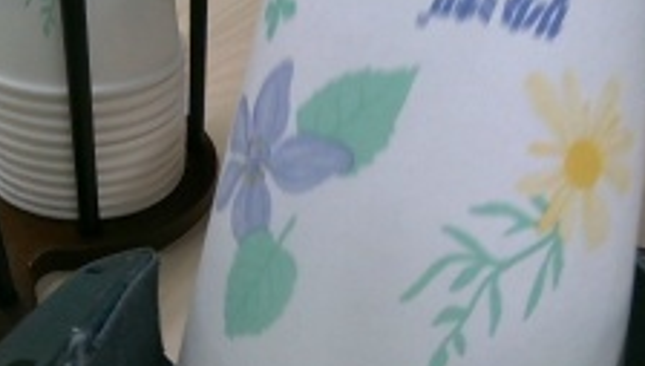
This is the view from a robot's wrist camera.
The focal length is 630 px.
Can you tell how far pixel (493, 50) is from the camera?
The range from the camera to pixel (493, 50) is 0.063 m.

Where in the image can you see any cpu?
The camera can't see the cpu from here.

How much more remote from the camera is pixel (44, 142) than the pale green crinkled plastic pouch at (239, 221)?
The camera can't see the pale green crinkled plastic pouch from here.

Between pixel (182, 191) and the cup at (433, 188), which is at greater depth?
Depth comparison of pixel (182, 191) and the cup at (433, 188): the farther is pixel (182, 191).

